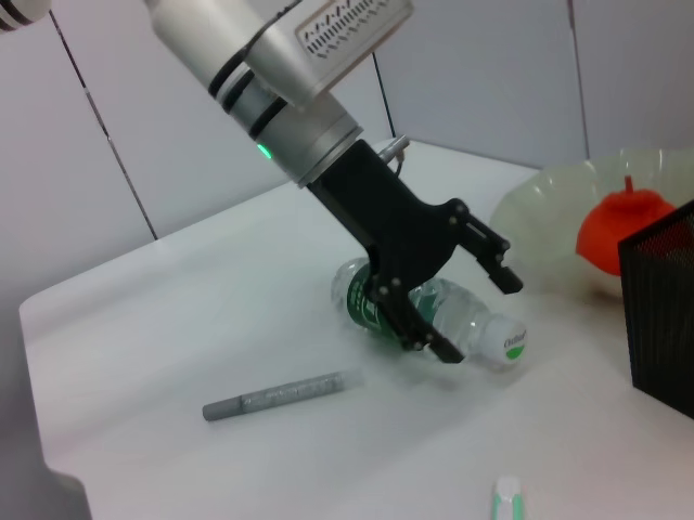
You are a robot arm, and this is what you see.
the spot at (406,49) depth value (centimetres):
90.6
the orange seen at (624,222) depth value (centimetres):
50.9
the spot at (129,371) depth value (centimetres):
62.3
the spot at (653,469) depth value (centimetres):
37.4
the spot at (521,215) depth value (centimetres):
60.0
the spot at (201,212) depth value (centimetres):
95.3
